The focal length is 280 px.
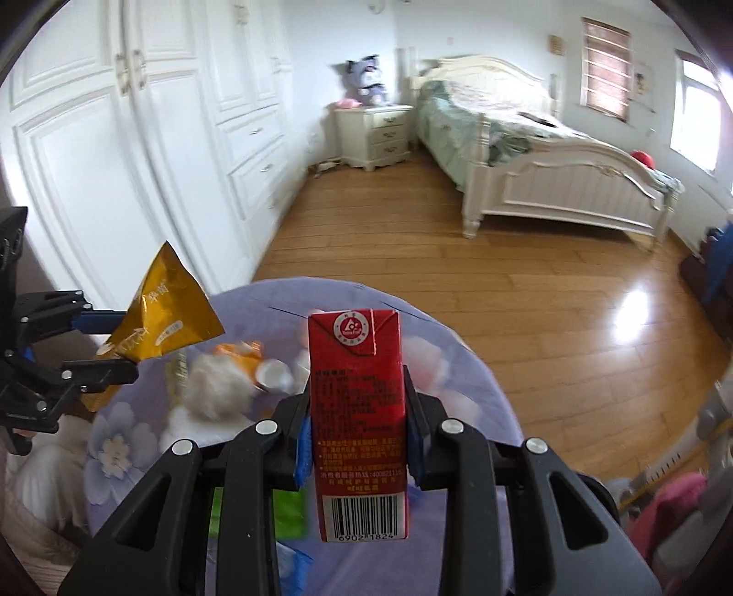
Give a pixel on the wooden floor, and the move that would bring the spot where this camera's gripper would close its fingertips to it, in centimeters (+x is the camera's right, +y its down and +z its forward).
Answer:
(458, 275), offset (44.4, -17.9, 108.5)

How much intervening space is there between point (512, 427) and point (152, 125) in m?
1.016

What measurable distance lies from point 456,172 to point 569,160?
0.703 m

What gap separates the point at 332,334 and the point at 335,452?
0.127 feet

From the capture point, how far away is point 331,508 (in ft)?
0.258

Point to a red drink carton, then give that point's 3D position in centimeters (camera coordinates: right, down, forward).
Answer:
[358, 413], at (0.0, 3.3, 8.6)

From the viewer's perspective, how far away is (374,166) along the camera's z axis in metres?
2.345

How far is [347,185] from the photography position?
2.099 meters

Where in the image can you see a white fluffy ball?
(213, 390)

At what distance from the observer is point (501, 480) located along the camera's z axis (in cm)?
6.1

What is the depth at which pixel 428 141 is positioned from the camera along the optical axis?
2.184 meters

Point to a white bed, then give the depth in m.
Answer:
(541, 165), 1.111 m

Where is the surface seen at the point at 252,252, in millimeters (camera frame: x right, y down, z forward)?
(-534, -275, 1321)

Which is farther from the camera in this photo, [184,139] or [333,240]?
[333,240]

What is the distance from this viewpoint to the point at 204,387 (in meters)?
0.227

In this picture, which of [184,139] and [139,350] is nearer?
[139,350]

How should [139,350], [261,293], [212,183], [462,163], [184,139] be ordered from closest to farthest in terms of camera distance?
1. [139,350]
2. [261,293]
3. [184,139]
4. [212,183]
5. [462,163]

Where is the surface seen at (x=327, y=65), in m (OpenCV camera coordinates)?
(-0.290, -2.209, 1.863)

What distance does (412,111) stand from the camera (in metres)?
2.384

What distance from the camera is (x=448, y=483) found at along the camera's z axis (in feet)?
0.207

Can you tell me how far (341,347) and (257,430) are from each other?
37 millimetres
